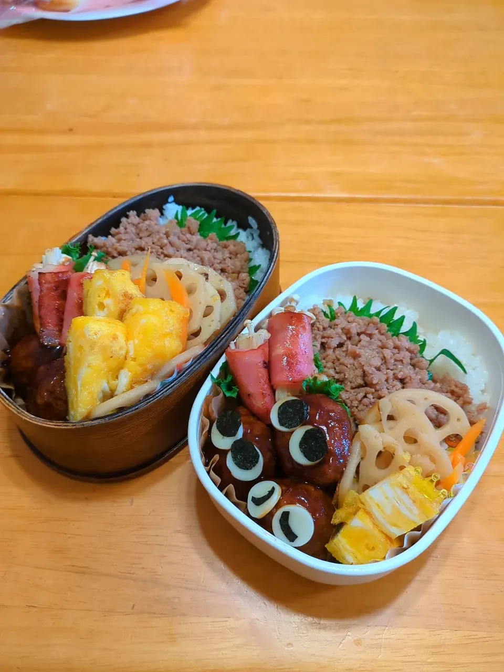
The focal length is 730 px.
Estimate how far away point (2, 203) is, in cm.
47.0
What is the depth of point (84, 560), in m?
0.34
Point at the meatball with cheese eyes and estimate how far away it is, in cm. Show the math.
Location: (240, 450)
Edge pixels: (235, 408), (246, 499)
Span in the image = sqrt((246 - 235)**2 + (499 - 408)**2) = 92 px
Real span ~ 4.0 cm
Depth = focal length * real span / span in the image = 730 * 4.0 / 92 = 31.7 cm
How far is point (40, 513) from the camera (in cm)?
35.1
